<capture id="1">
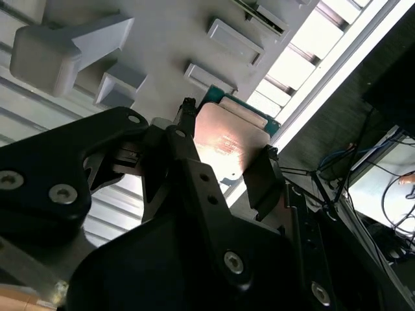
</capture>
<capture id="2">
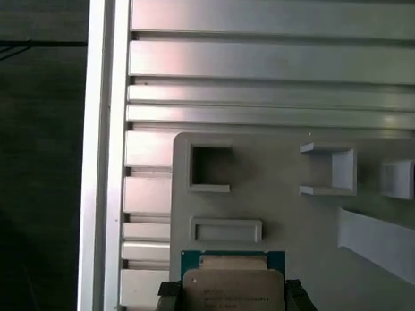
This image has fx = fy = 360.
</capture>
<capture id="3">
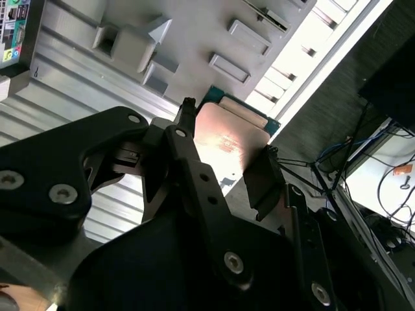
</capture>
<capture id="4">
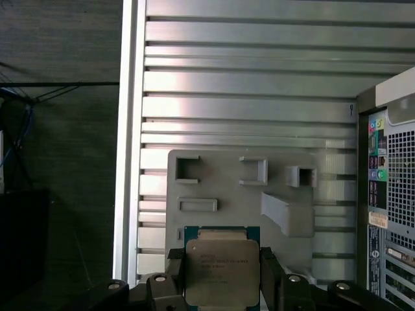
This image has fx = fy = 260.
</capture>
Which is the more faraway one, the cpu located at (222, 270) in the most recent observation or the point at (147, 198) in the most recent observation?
That's the point at (147, 198) in the most recent observation.

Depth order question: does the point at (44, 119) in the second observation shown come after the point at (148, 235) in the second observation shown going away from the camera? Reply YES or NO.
YES

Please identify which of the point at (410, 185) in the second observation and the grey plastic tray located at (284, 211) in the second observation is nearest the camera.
Should be the point at (410, 185) in the second observation.

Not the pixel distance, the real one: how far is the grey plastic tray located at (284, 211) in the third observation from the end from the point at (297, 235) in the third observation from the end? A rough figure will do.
approx 1 in

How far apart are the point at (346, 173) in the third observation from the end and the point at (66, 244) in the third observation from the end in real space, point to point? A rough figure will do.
roughly 42 in

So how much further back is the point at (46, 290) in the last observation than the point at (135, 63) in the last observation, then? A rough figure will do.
It's 32 in deeper.

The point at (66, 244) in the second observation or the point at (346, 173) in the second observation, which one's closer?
It's the point at (346, 173) in the second observation.

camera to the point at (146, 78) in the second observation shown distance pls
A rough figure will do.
Maybe 12 in.

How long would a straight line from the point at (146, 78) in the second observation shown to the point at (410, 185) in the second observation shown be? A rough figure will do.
9 in or so.

